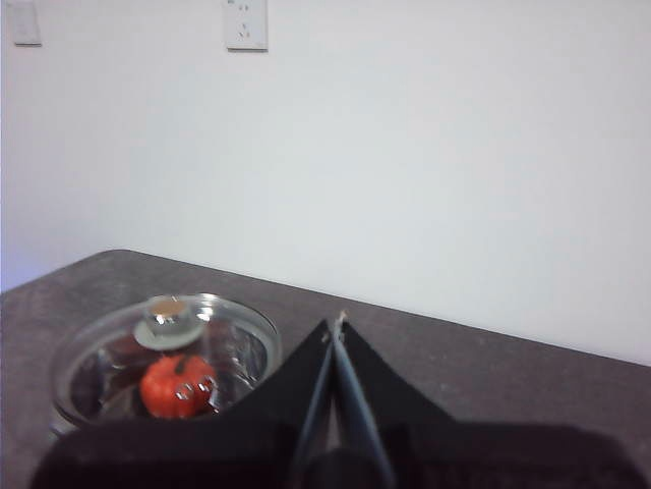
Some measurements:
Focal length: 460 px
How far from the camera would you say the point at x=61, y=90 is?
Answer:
The range from the camera to the point at x=61, y=90 is 100.6 centimeters.
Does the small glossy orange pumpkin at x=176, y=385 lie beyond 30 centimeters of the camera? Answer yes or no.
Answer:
Yes
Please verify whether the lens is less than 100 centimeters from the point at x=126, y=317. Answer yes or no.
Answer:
Yes
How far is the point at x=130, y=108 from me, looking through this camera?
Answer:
The camera sees the point at x=130, y=108 at a depth of 95.6 centimeters.
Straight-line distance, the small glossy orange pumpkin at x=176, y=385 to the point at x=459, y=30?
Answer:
Between the small glossy orange pumpkin at x=176, y=385 and the point at x=459, y=30, the distance is 61.5 centimeters.
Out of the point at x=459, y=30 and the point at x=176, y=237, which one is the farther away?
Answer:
Depth comparison of the point at x=459, y=30 and the point at x=176, y=237: the farther is the point at x=176, y=237.
